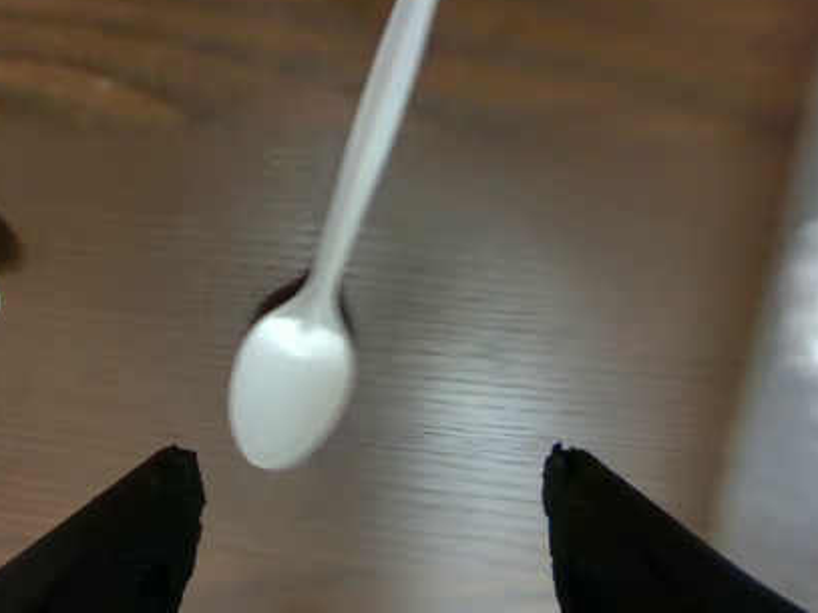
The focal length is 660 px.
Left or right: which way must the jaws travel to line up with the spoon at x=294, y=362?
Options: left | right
left
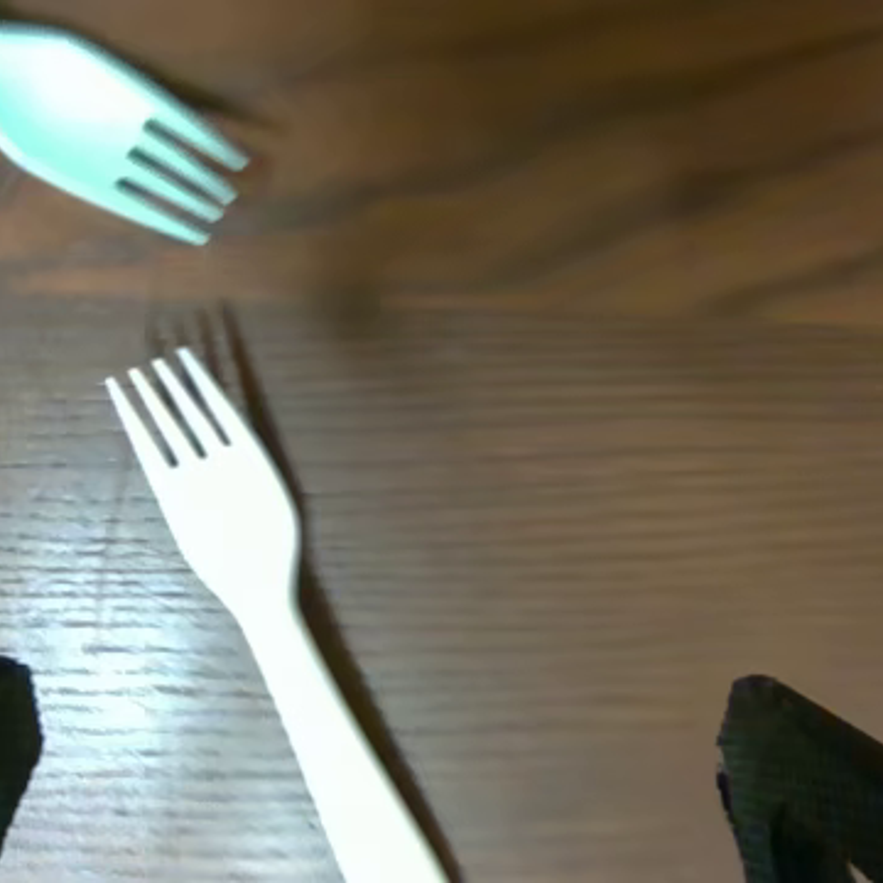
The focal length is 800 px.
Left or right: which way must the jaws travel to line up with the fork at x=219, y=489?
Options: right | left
left
